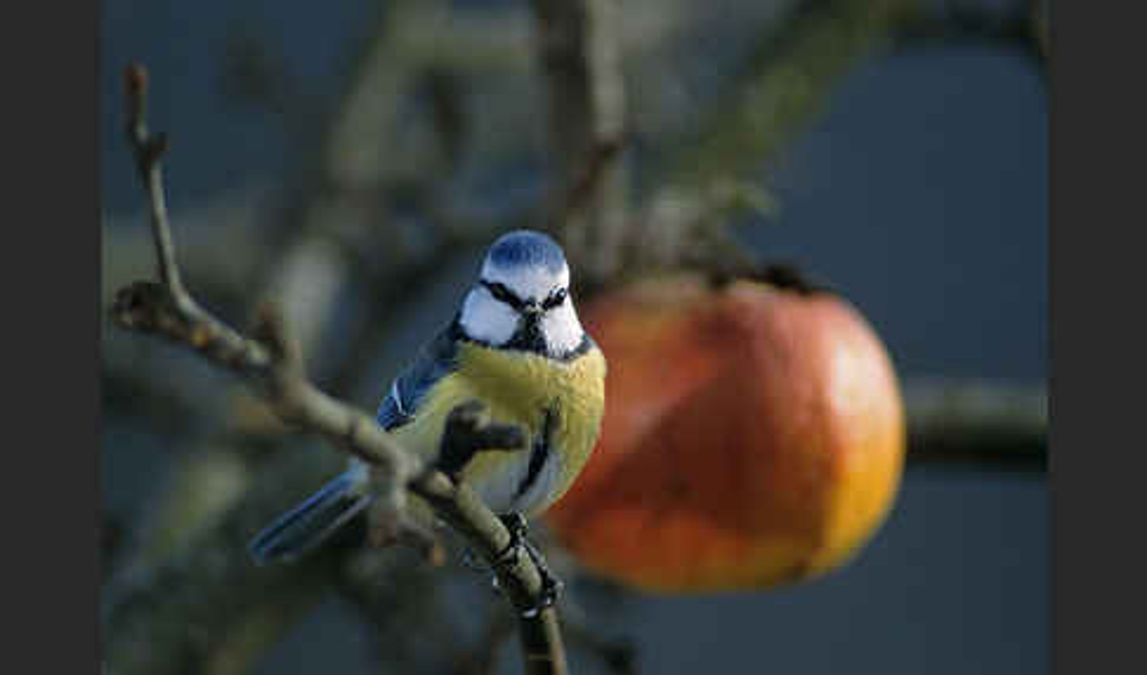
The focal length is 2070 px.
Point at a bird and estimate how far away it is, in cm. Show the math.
Pixel: (506, 381)
Edges: (289, 560), (572, 296)
Size in pixels = sqrt((572 - 289)**2 + (560 - 296)**2) = 387 px
True size ~ 7.1 cm
Distance = focal length * true size / size in pixels = 2070 * 7.1 / 387 = 38.0 cm
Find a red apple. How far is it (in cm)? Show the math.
Pixel: (732, 437)
Edges: (567, 546), (879, 343)
Size in pixels = sqrt((879 - 567)**2 + (546 - 343)**2) = 372 px
True size ~ 9.5 cm
Distance = focal length * true size / size in pixels = 2070 * 9.5 / 372 = 52.9 cm
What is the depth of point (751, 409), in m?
0.52
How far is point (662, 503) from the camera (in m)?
0.52
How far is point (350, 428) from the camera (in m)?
0.30
